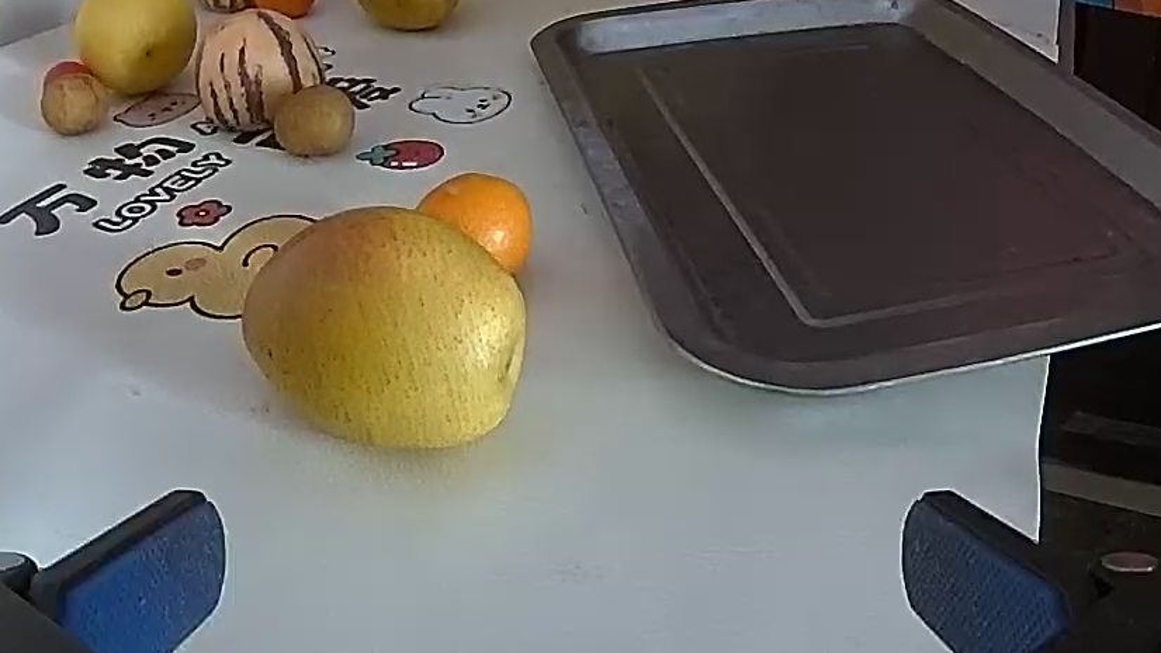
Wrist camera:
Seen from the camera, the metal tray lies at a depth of thirty-five centimetres.
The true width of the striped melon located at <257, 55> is five centimetres.
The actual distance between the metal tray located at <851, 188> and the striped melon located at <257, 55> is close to twenty-two centimetres.
